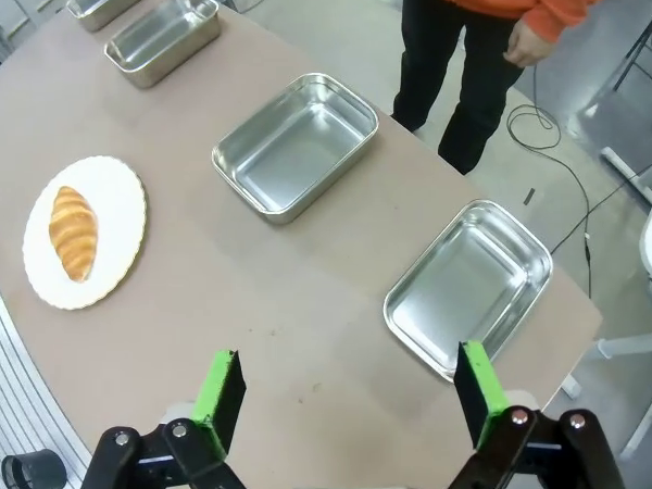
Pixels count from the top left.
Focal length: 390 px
Prompt: I need the actual distance from point (584, 100) to the croissant @ (73, 232), not the on-screen one. Answer in mm. Leave out the unit.
Response: 2123

Prompt: What's the z-distance of point (584, 100) from the camera in mm? Leave out the unit.
Response: 1586

Prompt: In the actual world, point (358, 161) is how far from point (335, 70) in mm? Leave out the unit.
Response: 1390

Prompt: distance from camera to the croissant @ (73, 232) in mm? Leave out the unit.
Response: 436

